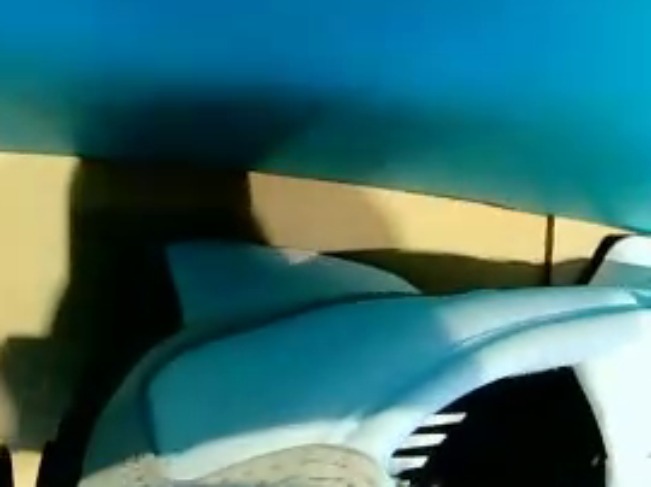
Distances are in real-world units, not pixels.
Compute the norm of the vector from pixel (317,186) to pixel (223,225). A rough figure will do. approx. 31 millimetres
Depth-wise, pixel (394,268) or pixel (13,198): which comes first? pixel (13,198)
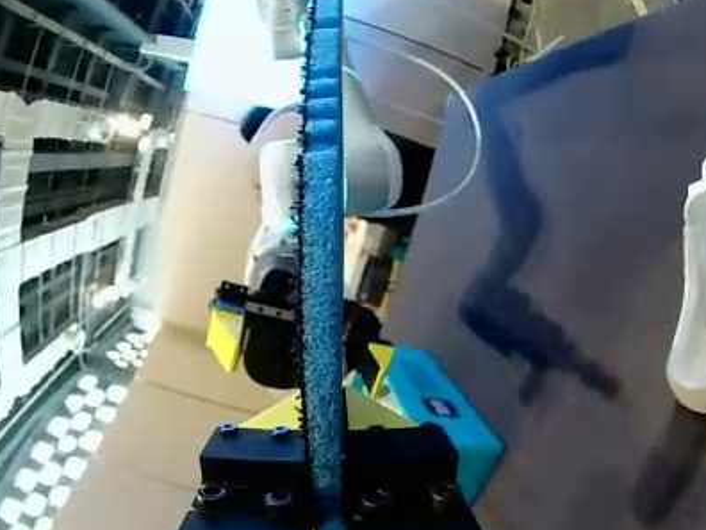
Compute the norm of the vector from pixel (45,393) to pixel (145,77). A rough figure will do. approx. 5842 millimetres
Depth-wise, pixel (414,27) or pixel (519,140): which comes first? pixel (519,140)
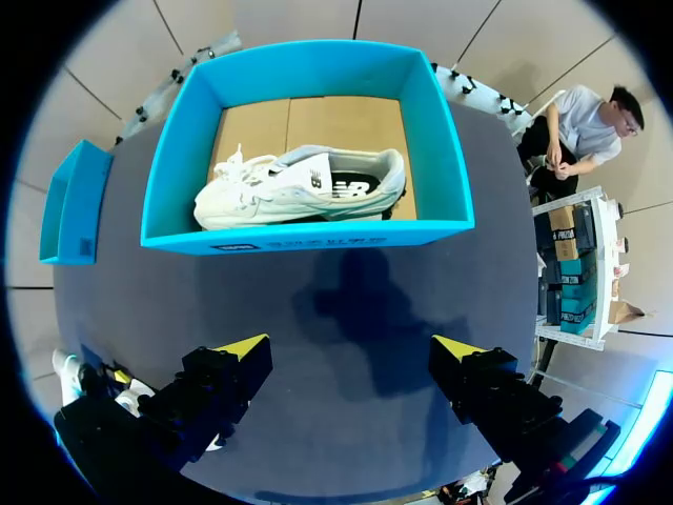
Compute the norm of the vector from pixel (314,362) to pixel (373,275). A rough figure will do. approx. 165 millimetres
